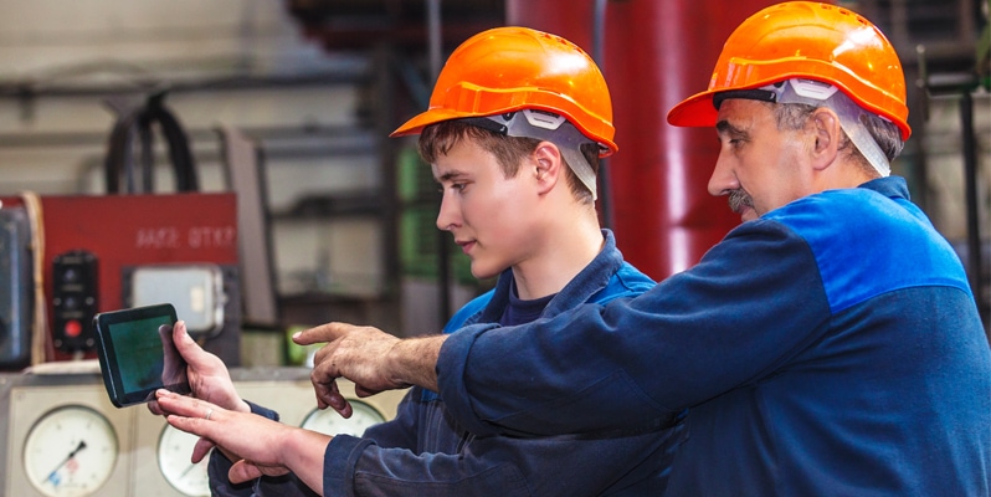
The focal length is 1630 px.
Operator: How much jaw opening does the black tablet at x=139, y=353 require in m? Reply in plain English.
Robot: I'd estimate 0.12m.
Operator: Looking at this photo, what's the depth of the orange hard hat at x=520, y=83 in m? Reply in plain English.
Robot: Looks like 2.04m.
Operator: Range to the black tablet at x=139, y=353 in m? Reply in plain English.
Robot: Somewhere near 2.14m.
